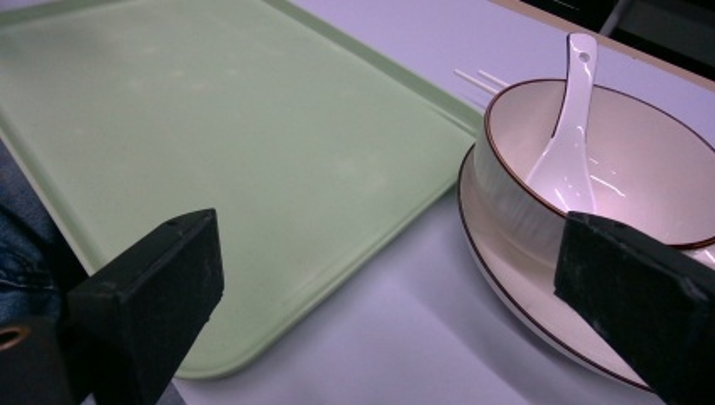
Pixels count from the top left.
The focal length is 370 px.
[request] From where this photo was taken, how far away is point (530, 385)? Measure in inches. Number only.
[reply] 6.7
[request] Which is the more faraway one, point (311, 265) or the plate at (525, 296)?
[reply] point (311, 265)
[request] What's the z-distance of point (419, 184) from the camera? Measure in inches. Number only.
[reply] 9.5
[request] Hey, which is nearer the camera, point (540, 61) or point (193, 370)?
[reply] point (193, 370)
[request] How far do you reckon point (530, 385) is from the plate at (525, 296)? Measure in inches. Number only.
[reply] 1.7
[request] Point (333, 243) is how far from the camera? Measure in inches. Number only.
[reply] 8.1
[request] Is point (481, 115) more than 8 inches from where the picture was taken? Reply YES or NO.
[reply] YES
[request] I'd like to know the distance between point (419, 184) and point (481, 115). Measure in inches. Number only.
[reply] 3.5
